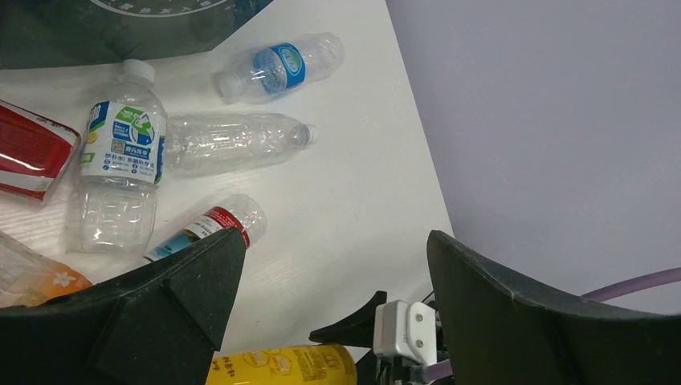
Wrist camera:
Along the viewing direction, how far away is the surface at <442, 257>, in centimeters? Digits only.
12.2
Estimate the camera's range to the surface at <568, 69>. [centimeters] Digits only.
64.5
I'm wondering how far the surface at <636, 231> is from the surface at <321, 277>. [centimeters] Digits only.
60.3
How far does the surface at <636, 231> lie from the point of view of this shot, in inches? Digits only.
25.7
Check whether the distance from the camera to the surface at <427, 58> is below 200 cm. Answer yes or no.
yes
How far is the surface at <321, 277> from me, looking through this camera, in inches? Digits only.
20.8
